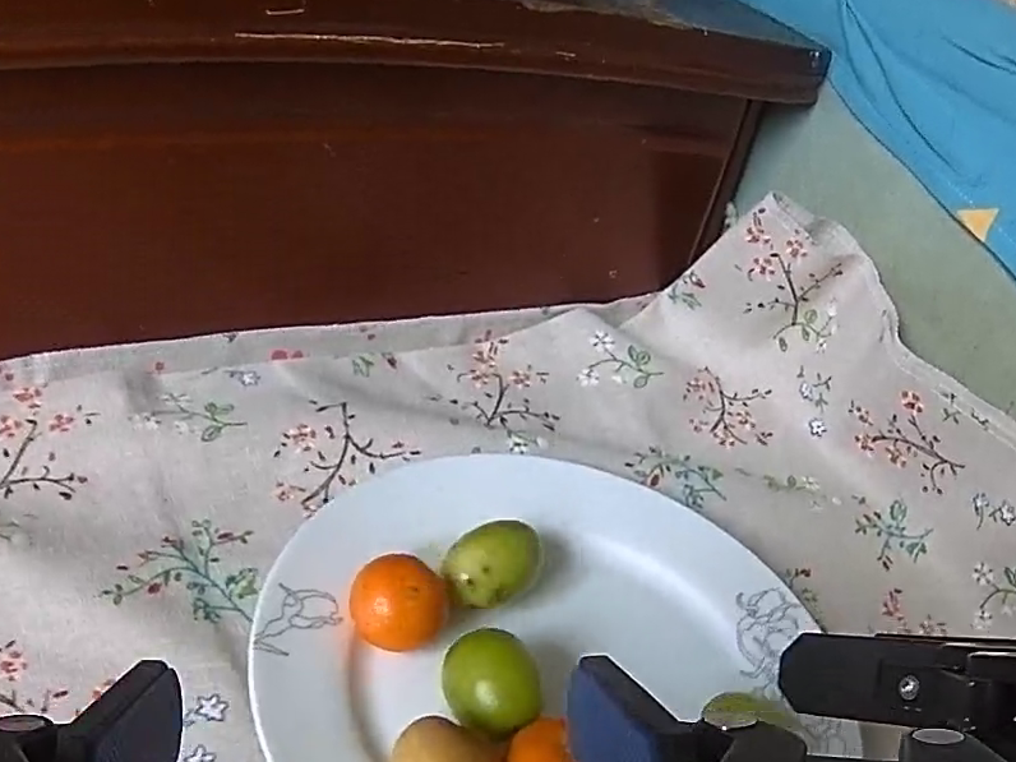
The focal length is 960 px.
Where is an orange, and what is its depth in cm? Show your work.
Pixel: (393, 601)
Edge pixels: (350, 602), (447, 602)
Size in the image = 447 − 350 = 97 px
True size ≈ 2.9 cm
Depth = focal length × true size / size in the image = 960 × 2.9 / 97 = 28.7 cm
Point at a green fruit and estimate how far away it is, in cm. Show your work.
Pixel: (486, 670)
Edge pixels: (466, 633), (515, 731)
Size in the image = √((515 − 466)² + (731 − 633)²) = 110 px
True size ≈ 3.2 cm
Depth = focal length × true size / size in the image = 960 × 3.2 / 110 = 27.9 cm
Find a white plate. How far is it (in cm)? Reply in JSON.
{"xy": [642, 583], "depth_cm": 33.6}
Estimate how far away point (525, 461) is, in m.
0.36
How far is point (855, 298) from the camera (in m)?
0.39
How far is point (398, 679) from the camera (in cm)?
28.4
